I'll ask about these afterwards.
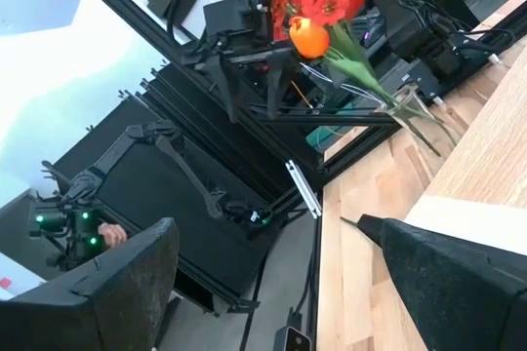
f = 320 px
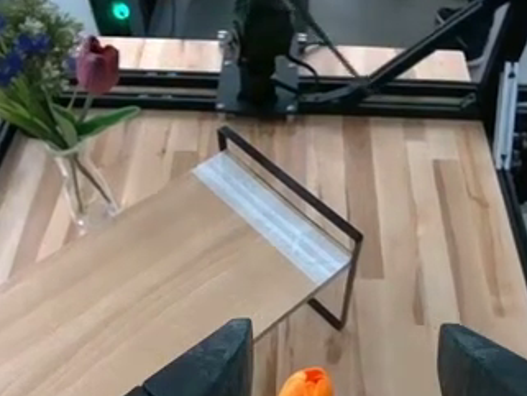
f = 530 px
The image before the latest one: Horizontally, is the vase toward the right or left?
Right.
